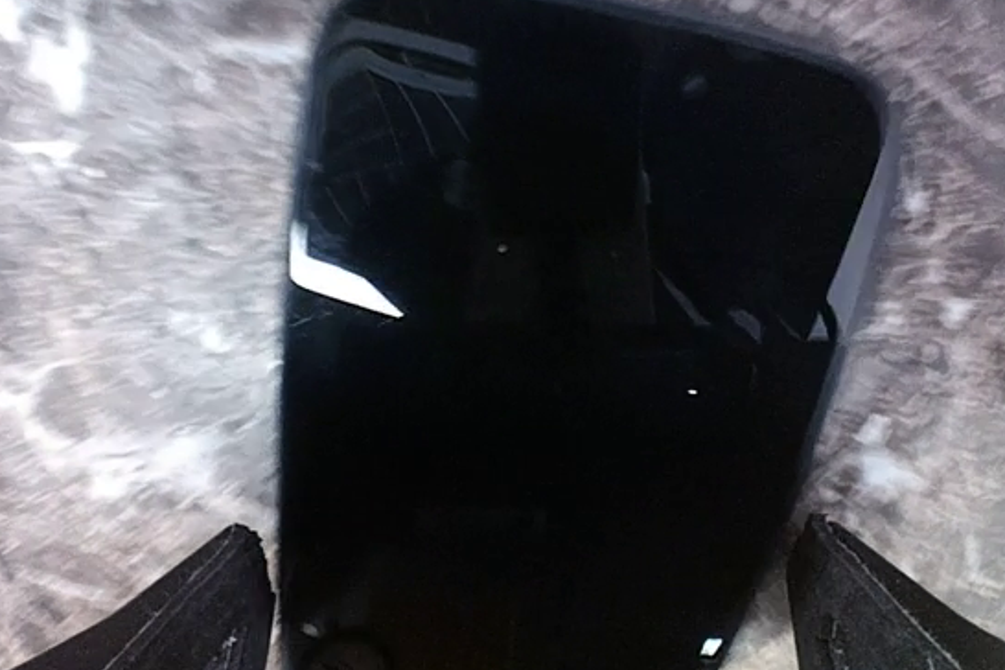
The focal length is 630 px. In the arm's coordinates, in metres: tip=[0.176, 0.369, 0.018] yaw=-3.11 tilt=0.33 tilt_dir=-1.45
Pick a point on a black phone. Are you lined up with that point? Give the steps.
Black phone: pixel (566, 343)
Going straight down, the gripper lands at: (532, 558)
Error right in the picture ≈ 0.005 m
Error up in the picture ≈ 0.039 m
Picture right, in the arm's axes = (cos(yaw), sin(yaw)) = (cos(-3.11), sin(-3.11)) = (-1.000, -0.032)
Picture up, in the arm's axes = (-sin(yaw), cos(yaw)) = (0.032, -1.000)
Move = error right · picture right + error up · picture up = 0.005 · (-1.000, -0.032) + 0.039 · (0.032, -1.000) = (-0.004, -0.039) m
Goal = tip + move = (0.176, 0.369) + (-0.004, -0.039) = (0.172, 0.330) m
Distance to move = √((-0.004)² + (-0.039)²) = 0.039 m
Lined up (within 0.02 m)? 0.039 ≥ 0.02, so no
